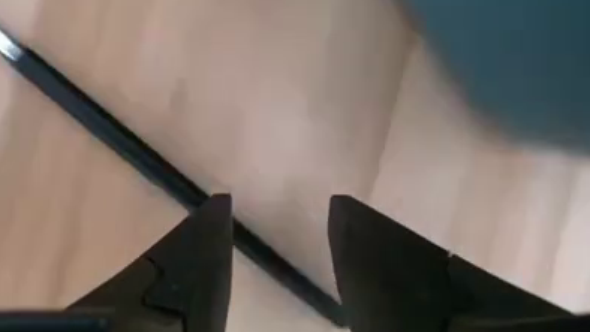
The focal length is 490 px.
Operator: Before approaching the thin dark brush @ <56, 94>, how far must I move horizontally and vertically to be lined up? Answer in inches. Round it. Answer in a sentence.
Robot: To line the gripper up with the thin dark brush @ <56, 94>, it should move 2 inches left and 1 inch up.
